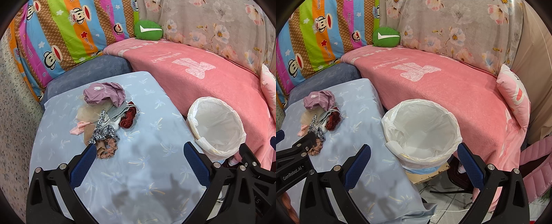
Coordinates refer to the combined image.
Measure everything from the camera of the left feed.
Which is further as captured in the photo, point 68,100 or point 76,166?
point 68,100

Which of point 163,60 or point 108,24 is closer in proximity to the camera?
point 163,60

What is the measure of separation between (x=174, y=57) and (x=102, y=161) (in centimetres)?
69.4

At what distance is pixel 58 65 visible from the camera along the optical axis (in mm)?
678

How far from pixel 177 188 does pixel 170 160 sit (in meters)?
0.080

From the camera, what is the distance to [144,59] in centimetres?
62.4

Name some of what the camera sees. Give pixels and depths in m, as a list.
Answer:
- light blue table [146,172]: 0.237 m
- pink scrap [78,129]: 0.333 m
- green cushion [148,30]: 0.972 m
- crumpled purple bag [105,93]: 0.307 m
- brown scrunchie [106,148]: 0.289 m
- white-lined trash bin [215,124]: 0.416 m

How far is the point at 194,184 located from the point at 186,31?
4.024ft

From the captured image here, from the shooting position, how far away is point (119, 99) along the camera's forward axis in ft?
1.209

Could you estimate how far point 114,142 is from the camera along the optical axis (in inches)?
11.58

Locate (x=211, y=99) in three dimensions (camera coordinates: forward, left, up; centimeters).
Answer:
(37.0, -29.7, 5.2)

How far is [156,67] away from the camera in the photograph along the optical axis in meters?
0.564

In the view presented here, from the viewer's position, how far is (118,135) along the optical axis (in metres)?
0.317

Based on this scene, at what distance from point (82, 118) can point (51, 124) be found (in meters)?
0.227

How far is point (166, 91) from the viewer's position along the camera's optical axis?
60.7 cm

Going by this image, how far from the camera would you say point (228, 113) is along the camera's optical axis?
33.8 centimetres

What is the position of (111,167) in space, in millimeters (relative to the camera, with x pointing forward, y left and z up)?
(249, 78, -147)

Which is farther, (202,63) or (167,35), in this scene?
(167,35)
